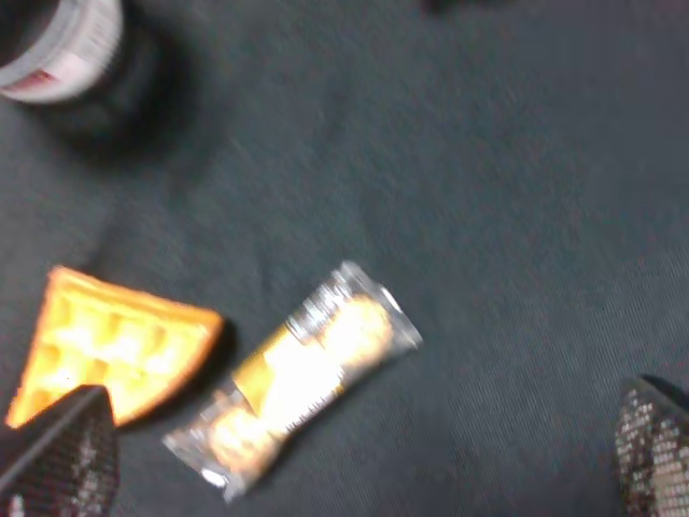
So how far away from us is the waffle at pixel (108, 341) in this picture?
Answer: 32.1 cm
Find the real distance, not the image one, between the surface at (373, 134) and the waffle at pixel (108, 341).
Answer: 17.0 cm
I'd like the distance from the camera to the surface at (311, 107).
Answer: 34.2 cm
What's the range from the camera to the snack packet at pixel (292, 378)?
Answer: 33.3 cm
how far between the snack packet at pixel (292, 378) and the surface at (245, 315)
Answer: 4.6 cm
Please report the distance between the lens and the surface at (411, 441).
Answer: 37.1 cm
